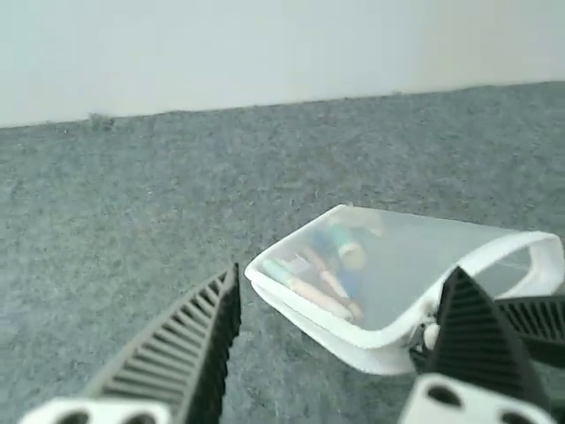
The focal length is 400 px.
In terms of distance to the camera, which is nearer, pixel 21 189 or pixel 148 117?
pixel 21 189

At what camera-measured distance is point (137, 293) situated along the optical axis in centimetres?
37.0

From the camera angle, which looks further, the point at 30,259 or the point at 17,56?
the point at 17,56

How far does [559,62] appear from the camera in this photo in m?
0.57

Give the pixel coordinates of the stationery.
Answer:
[322, 274]

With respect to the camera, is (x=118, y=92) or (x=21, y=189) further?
(x=118, y=92)

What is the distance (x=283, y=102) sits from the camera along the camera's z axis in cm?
56.4

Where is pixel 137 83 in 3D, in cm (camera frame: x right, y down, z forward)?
(-18.9, -17.0, 52.6)

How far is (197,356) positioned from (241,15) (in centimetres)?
47.0

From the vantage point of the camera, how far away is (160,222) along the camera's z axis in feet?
1.39

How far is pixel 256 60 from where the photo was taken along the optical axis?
518mm

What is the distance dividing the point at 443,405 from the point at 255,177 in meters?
0.41

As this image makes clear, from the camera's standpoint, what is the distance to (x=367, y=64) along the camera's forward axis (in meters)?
0.54

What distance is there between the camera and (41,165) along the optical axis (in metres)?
0.48

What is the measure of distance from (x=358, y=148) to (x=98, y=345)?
355mm

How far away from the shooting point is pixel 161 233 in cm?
41.5

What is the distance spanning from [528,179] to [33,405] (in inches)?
21.30

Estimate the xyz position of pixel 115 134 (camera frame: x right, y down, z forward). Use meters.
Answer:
(-0.214, -0.101, 0.516)
